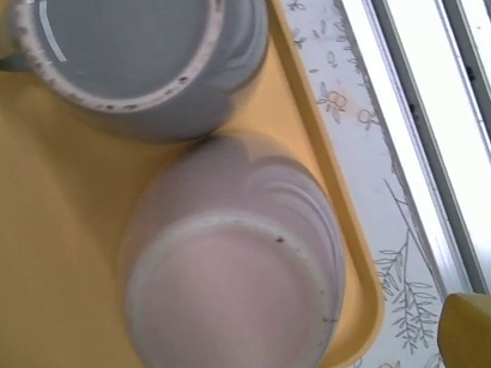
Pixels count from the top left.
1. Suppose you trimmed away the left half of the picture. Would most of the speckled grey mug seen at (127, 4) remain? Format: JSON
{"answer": "no"}
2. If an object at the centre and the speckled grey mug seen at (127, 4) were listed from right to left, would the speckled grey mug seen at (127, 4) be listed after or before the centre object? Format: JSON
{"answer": "after"}
